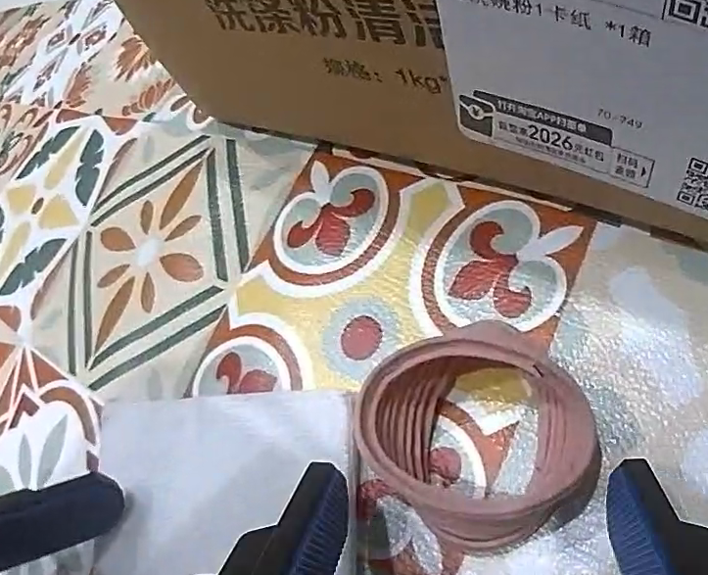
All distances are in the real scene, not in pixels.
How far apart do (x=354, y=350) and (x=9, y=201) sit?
0.686 ft

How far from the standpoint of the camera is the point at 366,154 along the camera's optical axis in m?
0.18

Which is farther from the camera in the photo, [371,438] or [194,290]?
[194,290]

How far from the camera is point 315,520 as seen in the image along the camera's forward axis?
0.330 feet

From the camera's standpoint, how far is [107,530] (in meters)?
0.15

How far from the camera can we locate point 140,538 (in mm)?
149

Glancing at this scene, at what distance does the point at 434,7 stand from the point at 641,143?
0.157 feet

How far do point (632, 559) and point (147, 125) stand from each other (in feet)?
0.74

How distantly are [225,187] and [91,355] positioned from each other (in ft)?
0.23

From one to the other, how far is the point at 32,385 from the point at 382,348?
136mm

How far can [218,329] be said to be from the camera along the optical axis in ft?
0.56

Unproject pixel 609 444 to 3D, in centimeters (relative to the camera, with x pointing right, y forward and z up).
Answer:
(5.4, 11.8, -3.4)

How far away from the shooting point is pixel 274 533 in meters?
0.10

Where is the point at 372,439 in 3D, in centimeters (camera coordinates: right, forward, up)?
(0.3, 12.1, -3.1)

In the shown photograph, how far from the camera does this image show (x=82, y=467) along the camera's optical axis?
0.564ft

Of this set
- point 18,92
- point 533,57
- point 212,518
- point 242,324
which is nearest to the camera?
point 533,57

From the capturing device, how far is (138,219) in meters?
0.21

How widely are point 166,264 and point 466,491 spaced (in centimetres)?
11.9

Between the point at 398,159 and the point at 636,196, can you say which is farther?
the point at 398,159

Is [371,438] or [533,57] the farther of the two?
[371,438]

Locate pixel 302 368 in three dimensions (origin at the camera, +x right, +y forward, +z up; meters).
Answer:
(-0.014, 0.155, -0.021)

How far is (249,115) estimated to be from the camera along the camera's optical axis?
18.8cm

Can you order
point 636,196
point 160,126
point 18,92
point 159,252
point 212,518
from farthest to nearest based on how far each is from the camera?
point 18,92
point 160,126
point 159,252
point 212,518
point 636,196
